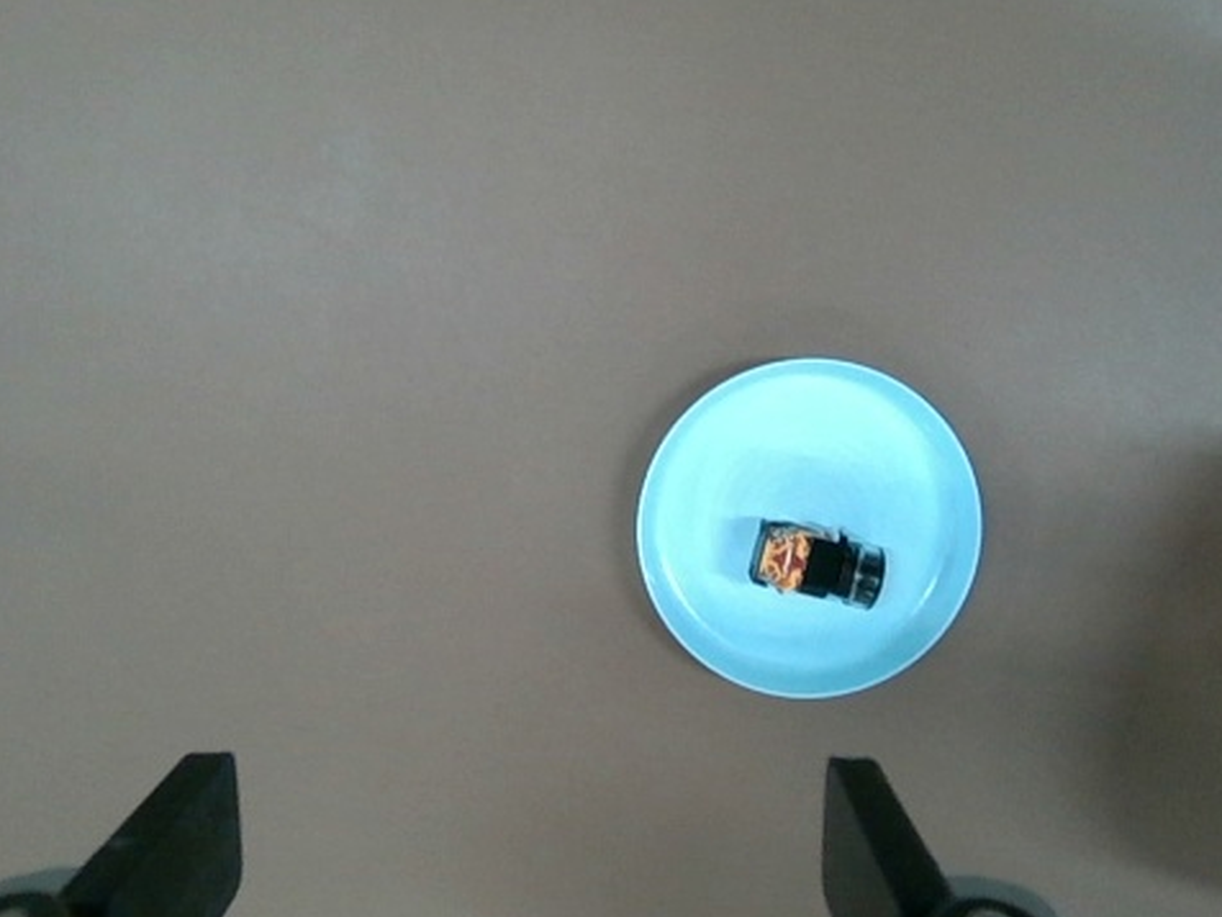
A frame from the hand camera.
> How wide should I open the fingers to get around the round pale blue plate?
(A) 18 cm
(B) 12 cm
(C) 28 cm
(A) 18 cm
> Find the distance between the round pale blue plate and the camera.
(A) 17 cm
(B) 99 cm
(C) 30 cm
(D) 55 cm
(D) 55 cm
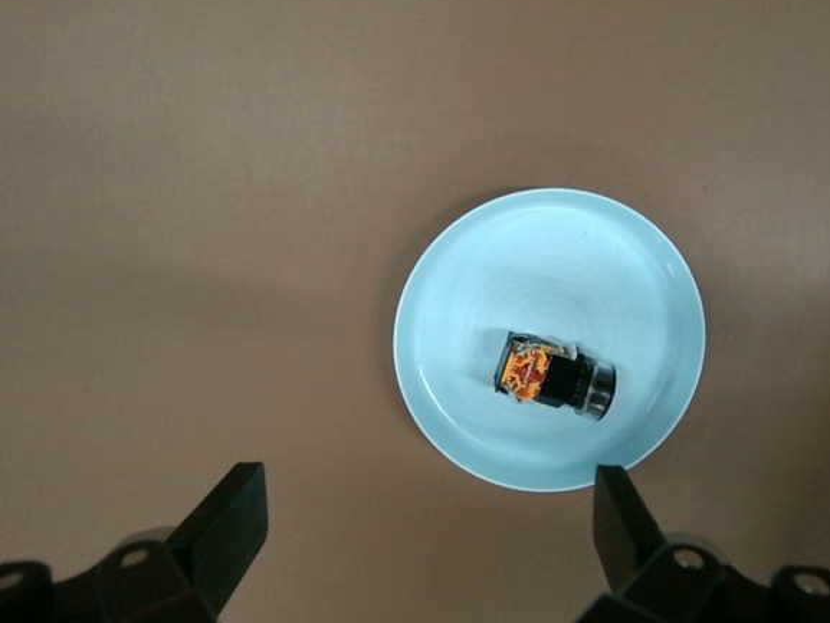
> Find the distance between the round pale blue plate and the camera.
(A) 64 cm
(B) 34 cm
(B) 34 cm
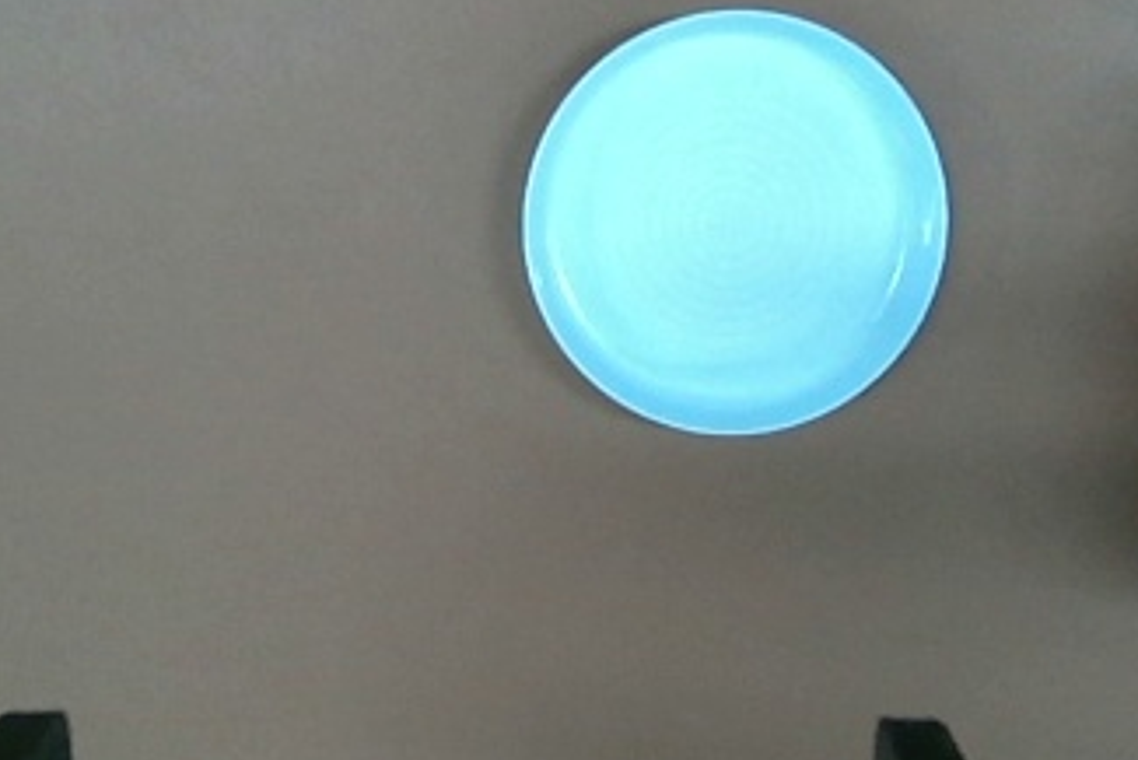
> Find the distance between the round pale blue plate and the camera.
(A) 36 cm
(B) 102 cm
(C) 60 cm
(C) 60 cm
